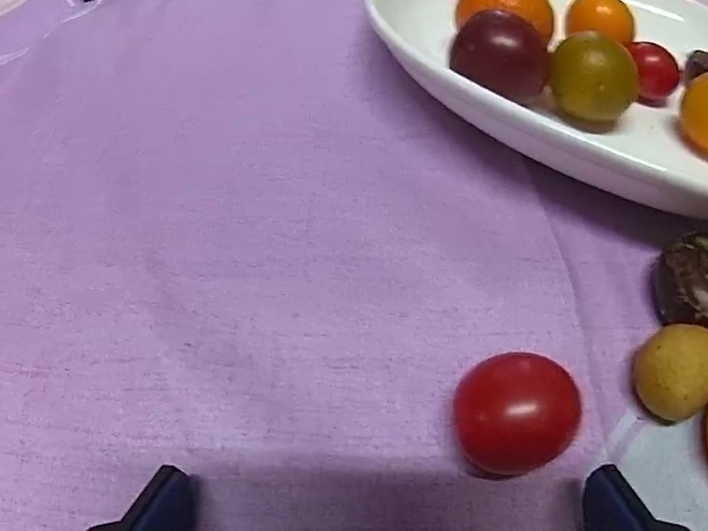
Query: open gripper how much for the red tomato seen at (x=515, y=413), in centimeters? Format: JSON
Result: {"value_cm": 3.1}
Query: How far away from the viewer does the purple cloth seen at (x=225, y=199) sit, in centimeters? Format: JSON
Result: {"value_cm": 16.4}
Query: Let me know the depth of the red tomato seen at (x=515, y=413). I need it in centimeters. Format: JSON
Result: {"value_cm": 10.8}
